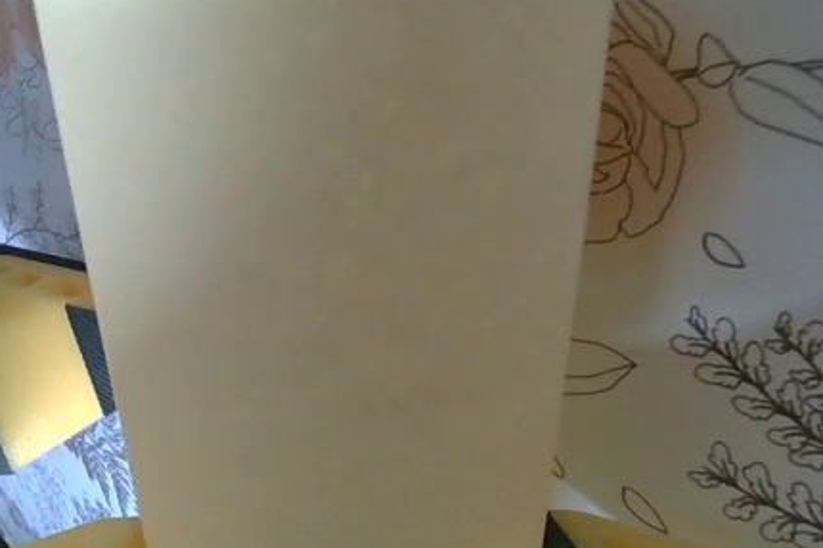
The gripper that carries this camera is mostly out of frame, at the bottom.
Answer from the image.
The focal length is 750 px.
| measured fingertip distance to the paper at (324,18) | 0.068 m. |
